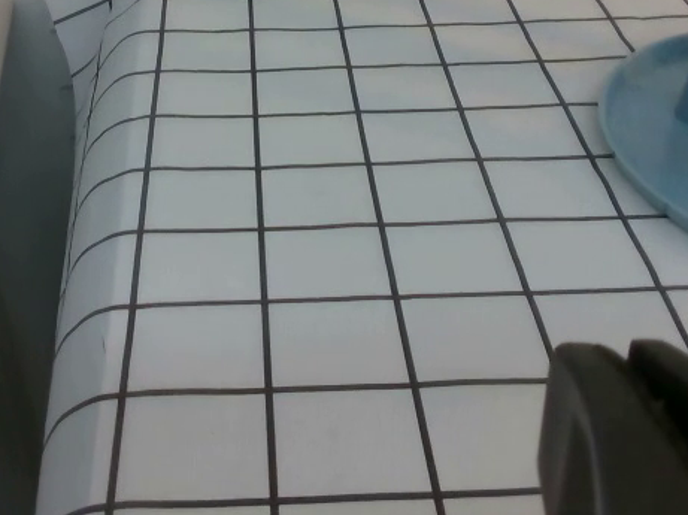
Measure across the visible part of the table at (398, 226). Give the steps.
Actual size ≈ 25.1 cm
Endpoints: (72, 226), (675, 226)
Apparent size = 675 − 72 = 603 px
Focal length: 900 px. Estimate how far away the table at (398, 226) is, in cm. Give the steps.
Distance = focal length × actual size / apparent size = 900 × 25.1 / 603 = 37.5 cm
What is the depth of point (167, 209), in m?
0.38
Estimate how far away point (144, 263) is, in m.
0.35
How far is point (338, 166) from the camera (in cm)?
40.0
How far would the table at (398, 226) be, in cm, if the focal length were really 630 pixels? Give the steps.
Distance = focal length × actual size / apparent size = 630 × 25.1 / 603 = 26.2 cm
